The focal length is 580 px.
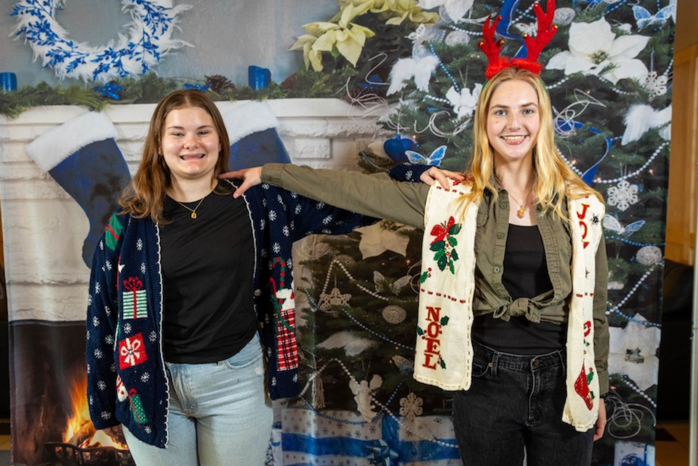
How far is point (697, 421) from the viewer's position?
94.5 inches

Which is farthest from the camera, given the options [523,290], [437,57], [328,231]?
[437,57]

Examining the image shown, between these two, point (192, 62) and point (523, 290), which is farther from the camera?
point (192, 62)

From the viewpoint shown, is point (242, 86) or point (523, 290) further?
point (242, 86)

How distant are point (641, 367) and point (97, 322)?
6.97 ft

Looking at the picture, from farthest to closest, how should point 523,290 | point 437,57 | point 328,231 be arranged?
point 437,57 > point 328,231 > point 523,290

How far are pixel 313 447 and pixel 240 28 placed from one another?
72.5 inches

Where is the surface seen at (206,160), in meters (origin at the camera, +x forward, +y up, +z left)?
(1.63, 0.20, 0.40)

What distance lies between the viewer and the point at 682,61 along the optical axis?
2.35m

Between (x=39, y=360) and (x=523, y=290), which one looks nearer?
(x=523, y=290)

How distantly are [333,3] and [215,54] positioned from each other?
1.77 ft

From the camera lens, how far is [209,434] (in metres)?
1.64

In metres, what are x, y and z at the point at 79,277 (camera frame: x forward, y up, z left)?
(2.66, -0.20, 1.24)

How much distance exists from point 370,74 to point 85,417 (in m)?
2.04

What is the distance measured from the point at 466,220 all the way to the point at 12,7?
2246mm

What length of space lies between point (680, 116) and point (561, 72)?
1.73 ft

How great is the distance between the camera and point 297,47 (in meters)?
2.41

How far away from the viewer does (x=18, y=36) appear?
254 cm

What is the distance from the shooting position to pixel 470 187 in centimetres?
160

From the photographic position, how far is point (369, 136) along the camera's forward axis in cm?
243

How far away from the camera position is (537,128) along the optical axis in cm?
153

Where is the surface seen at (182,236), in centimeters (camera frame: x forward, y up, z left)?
(161, -1, 46)

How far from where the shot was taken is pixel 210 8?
2.45m
